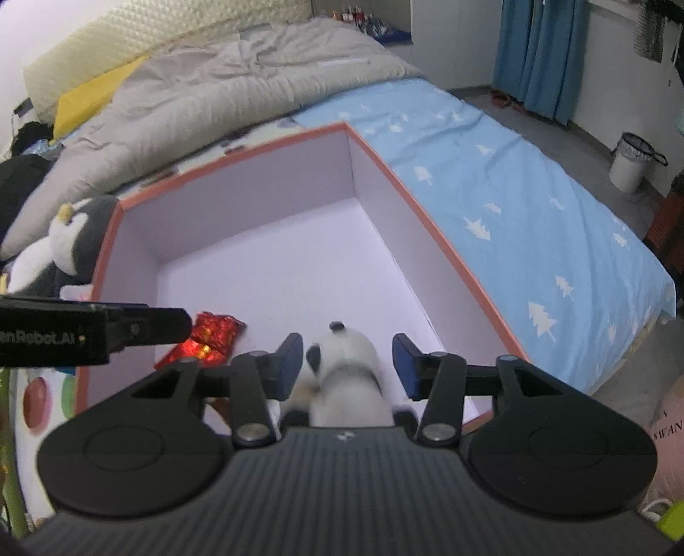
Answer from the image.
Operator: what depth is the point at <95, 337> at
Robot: approx. 84 millimeters
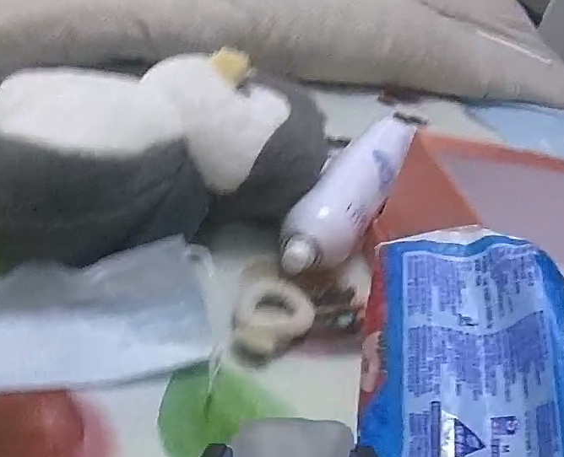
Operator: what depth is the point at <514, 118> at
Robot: approx. 886 millimeters
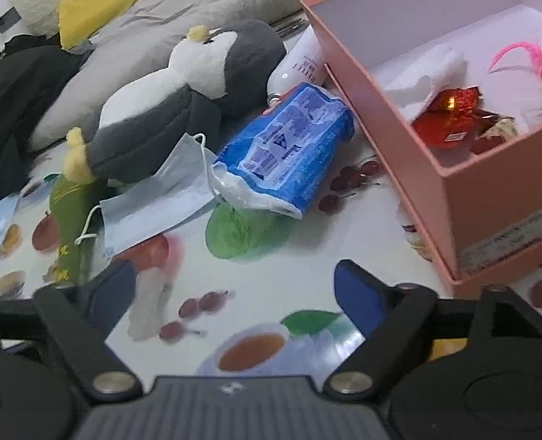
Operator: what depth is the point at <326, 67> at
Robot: approx. 469 millimeters
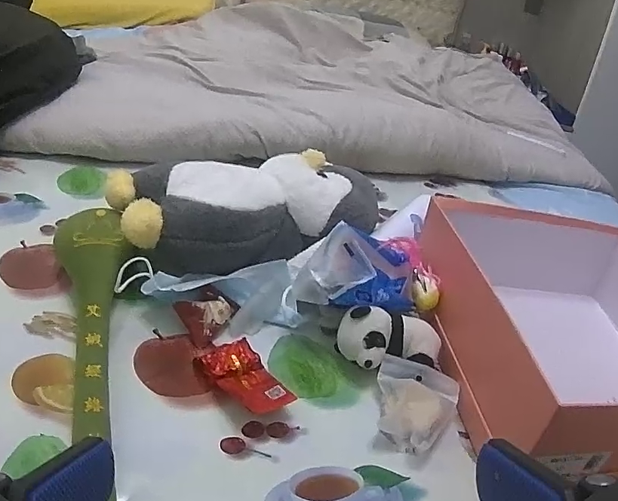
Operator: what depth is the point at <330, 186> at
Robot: approx. 668 millimeters
